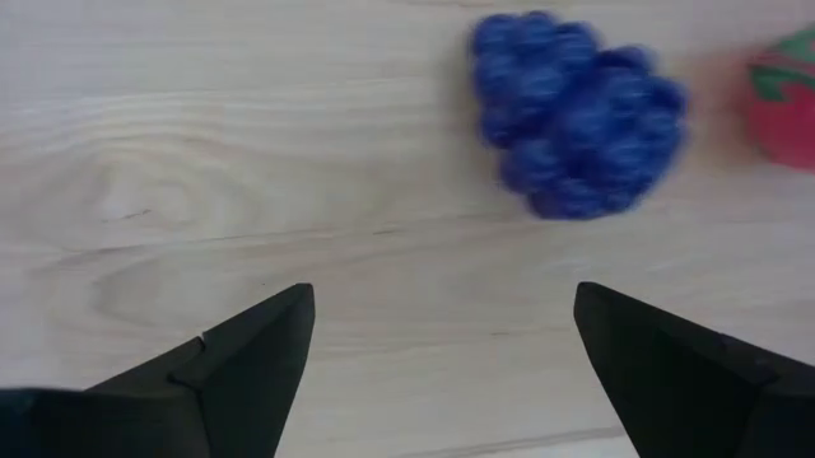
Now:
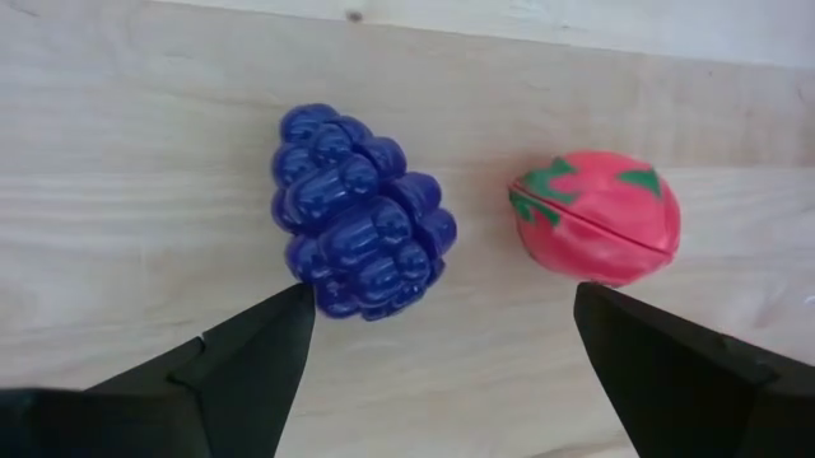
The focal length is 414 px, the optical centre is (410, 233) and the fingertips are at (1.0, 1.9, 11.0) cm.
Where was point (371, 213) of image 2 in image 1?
[600, 90]
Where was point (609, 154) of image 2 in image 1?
out of view
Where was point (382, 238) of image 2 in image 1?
[619, 113]
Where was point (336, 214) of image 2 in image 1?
[558, 104]
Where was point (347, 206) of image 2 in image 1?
[568, 93]
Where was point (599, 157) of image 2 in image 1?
out of view
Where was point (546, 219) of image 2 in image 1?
[806, 93]
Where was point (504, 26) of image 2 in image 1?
out of view
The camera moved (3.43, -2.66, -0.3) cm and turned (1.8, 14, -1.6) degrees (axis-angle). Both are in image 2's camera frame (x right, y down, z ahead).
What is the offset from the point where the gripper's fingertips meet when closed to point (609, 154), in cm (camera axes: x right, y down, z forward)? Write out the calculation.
Match in image 1: out of view, so can't triangulate
Depth ≈ 14.3 cm
Right of the camera = (x - centre x) × depth / focal length = (609 - 410) × 14.3 / 414 = 6.9 cm
Down from the camera = (y - centre y) × depth / focal length = (154 - 233) × 14.3 / 414 = -2.7 cm
From the fingertips = (right, down, depth) - fingertips = (6.9, -2.7, 14.3) - (1.0, 1.9, 11.0) = (5.9, -4.6, 3.3) cm
Is that point where the fingertips would close? no
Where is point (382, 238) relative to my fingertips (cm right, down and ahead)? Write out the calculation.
Match in image 1: (619, 113)
Lens distortion: small
With the camera's turn undone = (619, 113) rotated by (-1.8, -14, 1.6) degrees = (506, 141)
Parallax in x = 506 - 382 = 124 px
Pixels from centre = 506 - 410 = 96 px
Depth = (focal length × move right - pixels from centre × move ahead) / parallax = (414 × 3.43 - 96 × (-0.3)) / 124 = (1420.02 - (-28.8)) / 124 = 1448.82 / 124 = 11.7 cm
Right of the camera = (x - centre x) × depth / focal length = (382 - 410) × 11.7 / 414 = -0.8 cm
Down from the camera = (y - centre y) × depth / focal length = (238 - 233) × 11.7 / 414 = 0.1 cm
From the fingertips = (right, down, depth) - fingertips = (-0.8, 0.1, 11.7) - (1.0, 1.9, 11.0) = (-1.8, -1.8, 0.7) cm
Is that point where the fingertips would close? maybe
